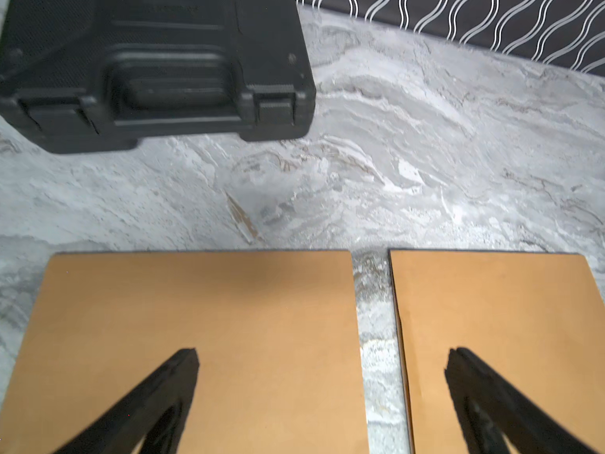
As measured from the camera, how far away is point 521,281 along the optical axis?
0.839 ft

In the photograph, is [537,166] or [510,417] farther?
[537,166]

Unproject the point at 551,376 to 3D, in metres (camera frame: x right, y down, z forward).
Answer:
(0.230, 0.129, 0.228)

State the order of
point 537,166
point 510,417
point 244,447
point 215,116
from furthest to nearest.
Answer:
1. point 537,166
2. point 215,116
3. point 244,447
4. point 510,417

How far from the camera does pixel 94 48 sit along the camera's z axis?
20.7 cm

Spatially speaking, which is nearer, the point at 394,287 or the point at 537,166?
the point at 394,287

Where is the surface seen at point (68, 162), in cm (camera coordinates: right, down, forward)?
(-19.9, -5.2, 24.3)

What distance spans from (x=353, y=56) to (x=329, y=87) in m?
0.067

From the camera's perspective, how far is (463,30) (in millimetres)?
380

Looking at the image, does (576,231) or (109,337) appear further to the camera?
(576,231)

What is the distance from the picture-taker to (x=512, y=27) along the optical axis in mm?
372

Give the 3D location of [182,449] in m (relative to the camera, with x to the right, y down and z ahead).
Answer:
(-0.078, 0.137, 0.188)

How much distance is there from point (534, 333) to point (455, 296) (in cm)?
8.5

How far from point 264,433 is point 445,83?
0.415 metres

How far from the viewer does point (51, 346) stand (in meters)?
0.200

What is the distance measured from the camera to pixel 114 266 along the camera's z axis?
0.221 metres

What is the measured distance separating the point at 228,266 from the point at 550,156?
1.380 feet

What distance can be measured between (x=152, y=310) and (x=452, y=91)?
410 millimetres

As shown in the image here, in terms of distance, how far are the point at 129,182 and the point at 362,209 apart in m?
0.212

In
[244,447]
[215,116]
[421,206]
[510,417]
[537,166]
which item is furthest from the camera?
[537,166]

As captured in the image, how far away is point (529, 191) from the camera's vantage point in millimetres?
297

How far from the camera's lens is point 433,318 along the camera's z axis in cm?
23.3

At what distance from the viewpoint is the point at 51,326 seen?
0.204m
